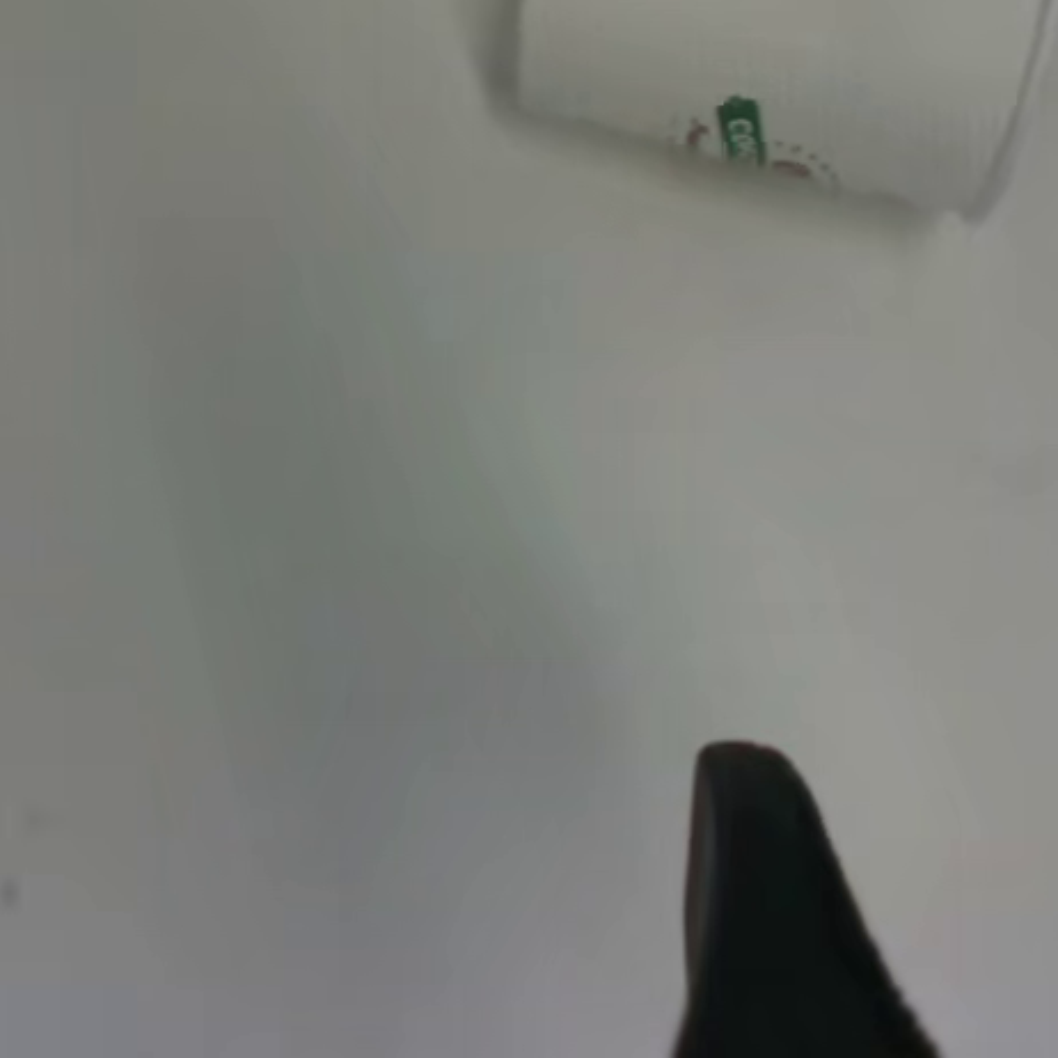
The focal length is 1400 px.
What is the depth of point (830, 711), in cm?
39.7
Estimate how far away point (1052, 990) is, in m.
0.393
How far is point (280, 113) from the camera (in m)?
0.411
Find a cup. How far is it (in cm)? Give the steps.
Position in the image: (775, 76)
Edges: (518, 87), (1029, 87)
Apparent size = 1029 − 518 = 511 px
True size ≈ 13.0 cm
Depth = focal length × true size ÷ apparent size = 1400 × 13.0 ÷ 511 = 35.6 cm
